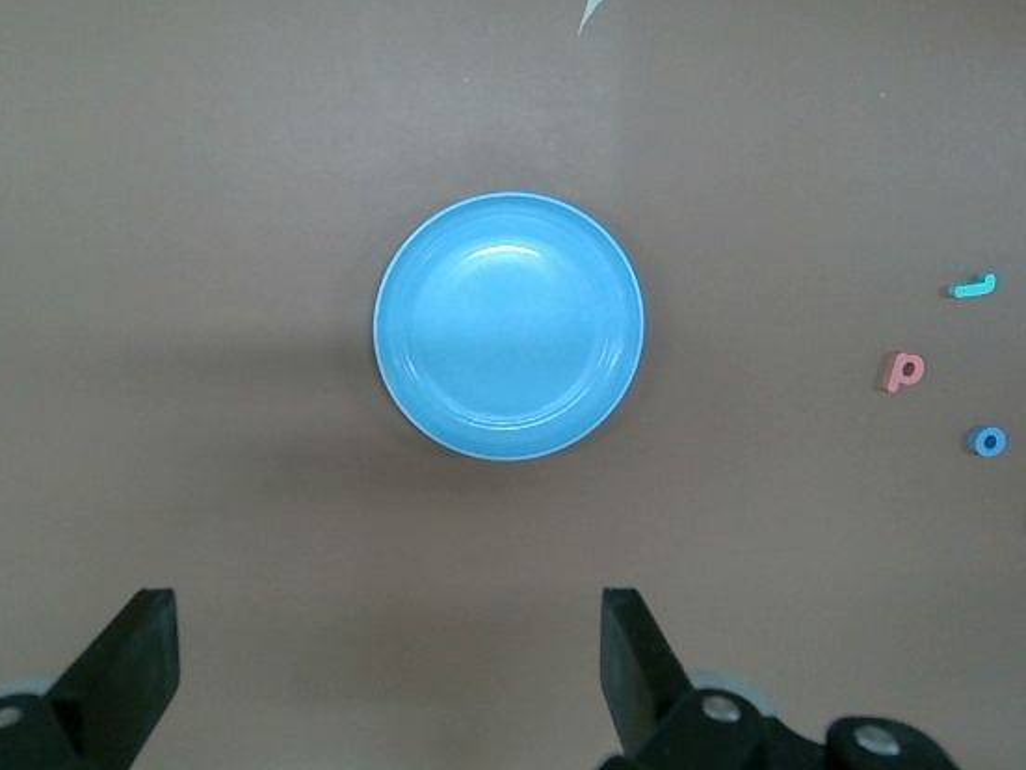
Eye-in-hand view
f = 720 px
<question>Give me the width of the blue plate near (508, 315), please.
(A) 4.2 centimetres
(B) 9.1 centimetres
(C) 19.8 centimetres
(D) 1.9 centimetres</question>
<answer>C</answer>
